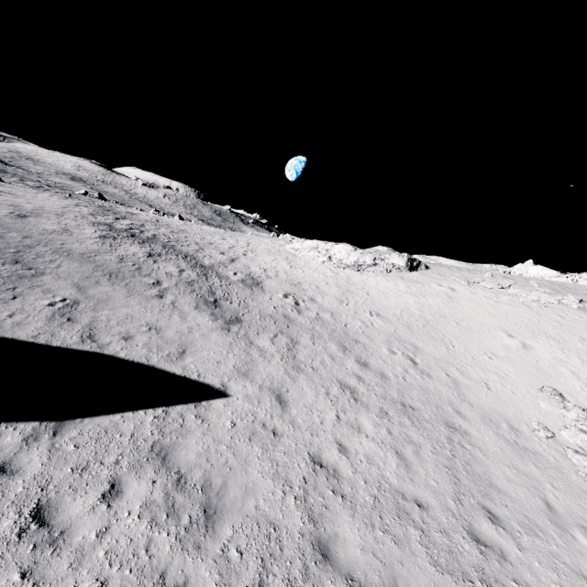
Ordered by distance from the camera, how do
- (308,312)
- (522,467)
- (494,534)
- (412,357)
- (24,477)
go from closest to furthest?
(24,477)
(494,534)
(522,467)
(412,357)
(308,312)

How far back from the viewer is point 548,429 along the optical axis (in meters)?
11.7

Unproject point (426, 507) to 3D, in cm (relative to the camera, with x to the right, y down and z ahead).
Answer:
(340, 550, 754)

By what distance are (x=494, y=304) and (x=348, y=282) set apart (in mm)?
11486

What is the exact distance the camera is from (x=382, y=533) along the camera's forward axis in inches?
260

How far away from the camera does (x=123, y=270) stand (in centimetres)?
1580

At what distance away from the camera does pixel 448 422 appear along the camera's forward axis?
36.3 feet

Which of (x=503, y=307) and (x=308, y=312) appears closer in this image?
(x=308, y=312)

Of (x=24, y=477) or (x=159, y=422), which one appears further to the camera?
(x=159, y=422)

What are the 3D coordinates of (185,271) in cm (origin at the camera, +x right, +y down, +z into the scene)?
(-693, -145, 1888)

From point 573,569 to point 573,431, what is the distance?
6205 millimetres

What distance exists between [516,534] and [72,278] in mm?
17778

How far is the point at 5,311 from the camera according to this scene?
963cm

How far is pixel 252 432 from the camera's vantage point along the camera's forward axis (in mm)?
8320

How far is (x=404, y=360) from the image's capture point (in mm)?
14750

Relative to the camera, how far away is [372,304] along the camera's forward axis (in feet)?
70.8

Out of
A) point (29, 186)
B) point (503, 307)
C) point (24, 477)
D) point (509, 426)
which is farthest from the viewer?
point (29, 186)

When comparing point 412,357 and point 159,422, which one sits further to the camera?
point 412,357

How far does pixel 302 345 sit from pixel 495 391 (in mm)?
9209

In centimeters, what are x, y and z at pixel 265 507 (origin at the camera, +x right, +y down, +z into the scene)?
(-61, 468, 641)

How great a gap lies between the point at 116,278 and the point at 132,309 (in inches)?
128

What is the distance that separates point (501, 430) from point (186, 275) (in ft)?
56.7

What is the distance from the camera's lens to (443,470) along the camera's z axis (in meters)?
8.83
